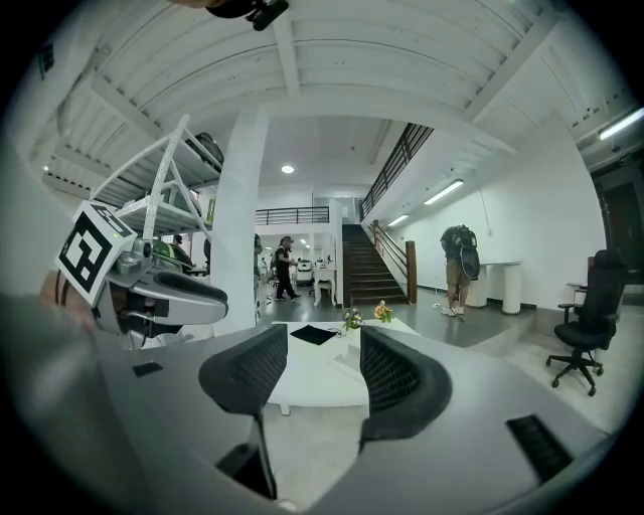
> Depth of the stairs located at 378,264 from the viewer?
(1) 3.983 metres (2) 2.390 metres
1
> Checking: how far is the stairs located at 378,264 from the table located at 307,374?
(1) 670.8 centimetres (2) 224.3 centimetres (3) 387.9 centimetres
3
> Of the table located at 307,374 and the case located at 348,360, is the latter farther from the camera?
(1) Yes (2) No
1
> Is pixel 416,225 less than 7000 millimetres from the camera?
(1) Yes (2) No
1
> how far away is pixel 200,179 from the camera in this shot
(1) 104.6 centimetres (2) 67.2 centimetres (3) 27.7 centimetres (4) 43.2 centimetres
1
